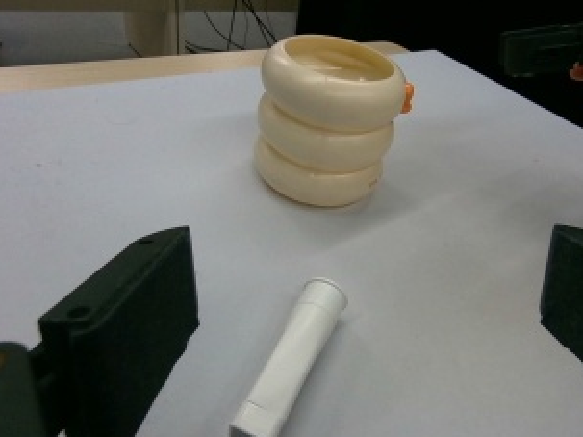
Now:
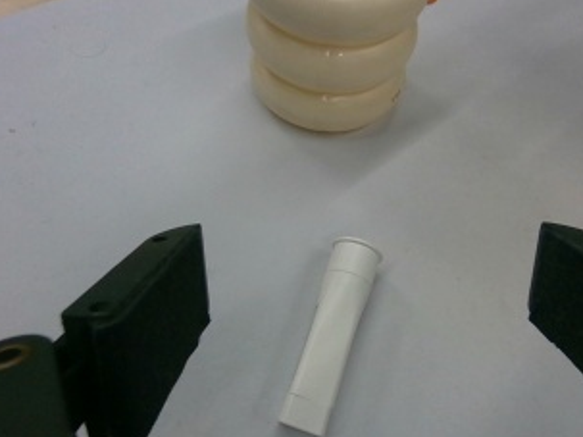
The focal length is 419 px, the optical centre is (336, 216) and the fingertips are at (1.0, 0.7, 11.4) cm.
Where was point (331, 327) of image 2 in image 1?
[294, 349]
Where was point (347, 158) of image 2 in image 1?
[327, 228]
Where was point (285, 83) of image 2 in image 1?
[282, 158]
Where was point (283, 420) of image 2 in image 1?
[236, 425]
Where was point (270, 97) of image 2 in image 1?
[267, 170]
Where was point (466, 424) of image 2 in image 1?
out of view
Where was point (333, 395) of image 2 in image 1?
[287, 410]
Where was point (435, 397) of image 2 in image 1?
out of view
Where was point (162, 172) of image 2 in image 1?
[162, 214]
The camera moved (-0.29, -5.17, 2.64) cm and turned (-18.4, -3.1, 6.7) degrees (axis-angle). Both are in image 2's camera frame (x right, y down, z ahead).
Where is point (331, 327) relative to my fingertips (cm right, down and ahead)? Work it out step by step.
In image 1: (294, 349)
Lens distortion: small
With the camera's turn undone = (294, 349) rotated by (18.4, 3.1, -6.7) degrees = (326, 213)
Disparity in y = 213 − 327 = -114 px
Pixels from centre = 213 − 216 = -3 px
Depth = (focal length × move down − pixels from centre × move ahead) ÷ disparity = (419 × (-5.17) − (-3) × 2.64) ÷ (-114) = (-2166.23 − (-7.92)) ÷ (-114) = -2158.31 ÷ (-114) = 18.9 cm
Right of the camera = (x − centre x) × depth ÷ focal length = (331 − 336) × 18.9 ÷ 419 = -0.2 cm
Down from the camera = (y − centre y) × depth ÷ focal length = (327 − 216) × 18.9 ÷ 419 = 5.0 cm
From the fingertips = (right, down, depth) − fingertips = (-0.2, 5.0, 18.9) − (1.0, 0.7, 11.4) = (-1.2, 4.3, 7.5) cm
If I closed now, would that point be between the fingertips? no
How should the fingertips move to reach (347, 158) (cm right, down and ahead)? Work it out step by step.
In image 1: (327, 228)
Lens distortion: small
With the camera's turn undone = (327, 228) rotated by (18.4, 3.1, -6.7) degrees = (343, 90)
Disparity in y = 90 − 158 = -68 px
Pixels from centre = 90 − 216 = -126 px
Depth = (focal length × move down − pixels from centre × move ahead) ÷ disparity = (419 × (-5.17) − (-126) × 2.64) ÷ (-68) = (-2166.23 − (-332.64)) ÷ (-68) = -1833.59 ÷ (-68) = 27.0 cm
Right of the camera = (x − centre x) × depth ÷ focal length = (347 − 336) × 27.0 ÷ 419 = 0.7 cm
Down from the camera = (y − centre y) × depth ÷ focal length = (158 − 216) × 27.0 ÷ 419 = -3.7 cm
From the fingertips = (right, down, depth) − fingertips = (0.7, -3.7, 27.0) − (1.0, 0.7, 11.4) = (-0.3, -4.4, 15.6) cm
If I closed now, would that point be between the fingertips? no
